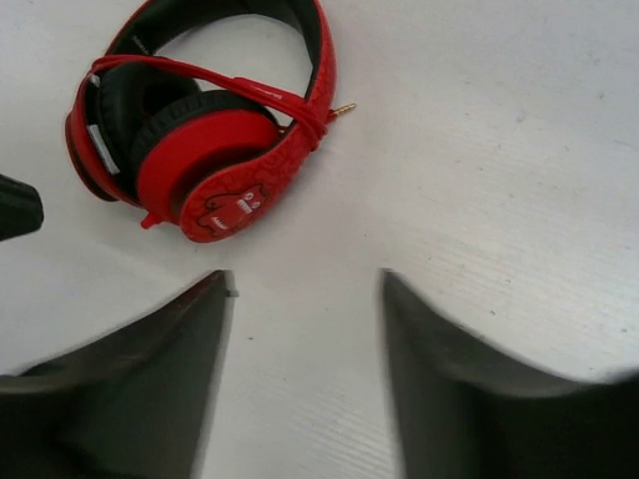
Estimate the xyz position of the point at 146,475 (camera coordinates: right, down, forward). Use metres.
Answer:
(-0.027, 0.037, 0.077)

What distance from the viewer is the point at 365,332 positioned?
0.943ft

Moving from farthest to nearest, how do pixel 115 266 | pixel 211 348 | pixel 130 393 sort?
pixel 115 266, pixel 211 348, pixel 130 393

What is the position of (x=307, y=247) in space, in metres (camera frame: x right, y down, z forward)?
(-0.007, 0.005, 0.305)

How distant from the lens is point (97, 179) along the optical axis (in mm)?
269

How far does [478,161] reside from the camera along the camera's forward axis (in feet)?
0.961

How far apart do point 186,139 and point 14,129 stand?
219 mm

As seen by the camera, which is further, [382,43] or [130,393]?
[382,43]

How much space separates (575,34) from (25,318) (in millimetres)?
409

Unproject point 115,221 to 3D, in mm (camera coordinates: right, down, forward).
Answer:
(-142, -13, 340)

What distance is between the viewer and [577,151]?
0.281 metres

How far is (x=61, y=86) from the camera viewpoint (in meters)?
0.375

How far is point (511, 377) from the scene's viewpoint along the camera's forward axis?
0.072m

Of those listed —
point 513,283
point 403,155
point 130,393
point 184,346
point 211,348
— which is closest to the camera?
point 130,393

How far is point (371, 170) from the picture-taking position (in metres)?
0.307

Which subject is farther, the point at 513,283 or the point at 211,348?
the point at 513,283

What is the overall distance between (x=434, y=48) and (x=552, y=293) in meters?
0.170

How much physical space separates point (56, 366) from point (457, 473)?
0.063m

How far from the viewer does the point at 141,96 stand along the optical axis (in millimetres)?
268

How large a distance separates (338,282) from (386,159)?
8.3cm

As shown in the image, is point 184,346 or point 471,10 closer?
point 184,346

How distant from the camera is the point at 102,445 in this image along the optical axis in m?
0.061

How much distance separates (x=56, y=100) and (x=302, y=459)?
31.6 centimetres
